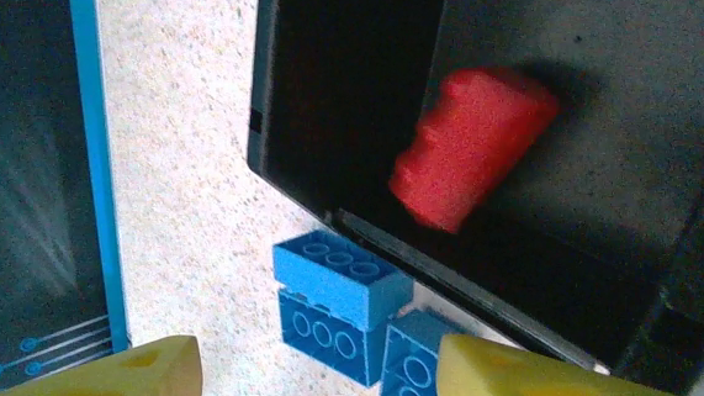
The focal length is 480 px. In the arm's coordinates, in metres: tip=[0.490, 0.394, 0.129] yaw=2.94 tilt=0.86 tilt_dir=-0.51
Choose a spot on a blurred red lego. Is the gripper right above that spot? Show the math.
Blurred red lego: at (472, 144)
Going straight down, the gripper lands at: (536, 238)
Offset right in the image ≈ -0.012 m
Offset up in the image ≈ 0.032 m
Image right, in the arm's axes = (cos(yaw), sin(yaw)) = (cos(2.94), sin(2.94)) = (-0.980, 0.200)
Image up, in the arm's axes = (-sin(yaw), cos(yaw)) = (-0.200, -0.980)
Move = offset right · image right + offset up · image up = -0.012 · (-0.980, 0.200) + 0.032 · (-0.200, -0.980) = (0.005, -0.034) m
Target = tip + move = (0.490, 0.394) + (0.005, -0.034) = (0.495, 0.360) m
Distance to move = √(0.005² + (-0.034)²) = 0.034 m
Lined up (within 0.02 m)? 0.034 ≥ 0.02, so no
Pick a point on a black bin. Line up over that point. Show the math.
Black bin: at (347, 26)
Going straight down, the gripper lands at: (536, 238)
Offset right in the image ≈ -0.043 m
Offset up in the image ≈ 0.067 m
Image right, in the arm's axes = (cos(yaw), sin(yaw)) = (cos(2.94), sin(2.94)) = (-0.980, 0.200)
Image up, in the arm's axes = (-sin(yaw), cos(yaw)) = (-0.200, -0.980)
Move = offset right · image right + offset up · image up = -0.043 · (-0.980, 0.200) + 0.067 · (-0.200, -0.980) = (0.029, -0.074) m
Target = tip + move = (0.490, 0.394) + (0.029, -0.074) = (0.519, 0.320) m
Distance to move = √(0.029² + (-0.074)²) = 0.079 m
Lined up to begin with (within 0.02 m)? 0.079 ≥ 0.02, so no
